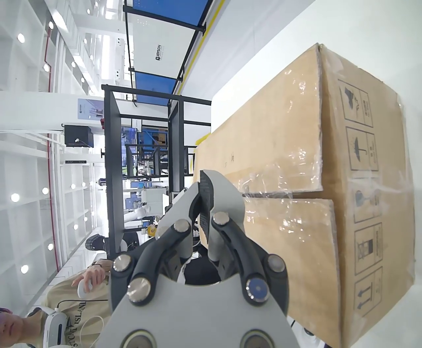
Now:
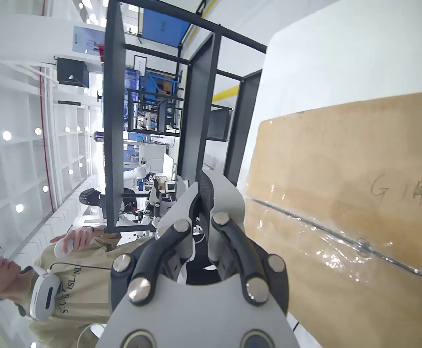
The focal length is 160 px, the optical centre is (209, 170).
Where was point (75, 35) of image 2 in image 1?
[80, 105]
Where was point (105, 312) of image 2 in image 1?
hidden
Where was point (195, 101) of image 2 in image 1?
[174, 146]
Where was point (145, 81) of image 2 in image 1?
[142, 135]
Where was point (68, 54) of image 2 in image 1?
[74, 122]
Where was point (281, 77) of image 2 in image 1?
[222, 122]
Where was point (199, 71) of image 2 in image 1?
[175, 124]
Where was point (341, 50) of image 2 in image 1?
[245, 102]
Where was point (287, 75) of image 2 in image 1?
[225, 121]
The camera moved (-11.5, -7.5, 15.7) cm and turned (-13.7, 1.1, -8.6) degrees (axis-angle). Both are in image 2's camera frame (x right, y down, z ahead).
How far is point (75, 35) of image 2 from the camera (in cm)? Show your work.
Match in image 1: (80, 105)
Lens distortion: too large to triangulate
Estimated depth ~ 210.5 cm
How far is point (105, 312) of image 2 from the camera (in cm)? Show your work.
Match in image 1: hidden, so can't triangulate
Estimated depth ~ 49.9 cm
